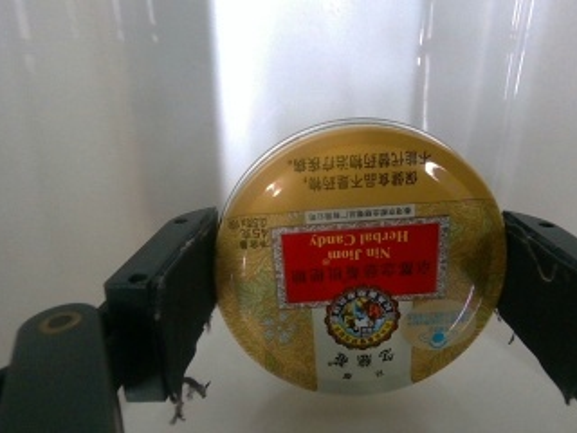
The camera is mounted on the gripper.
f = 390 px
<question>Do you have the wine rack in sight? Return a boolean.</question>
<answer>false</answer>
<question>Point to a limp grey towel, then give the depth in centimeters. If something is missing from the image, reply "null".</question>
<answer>null</answer>
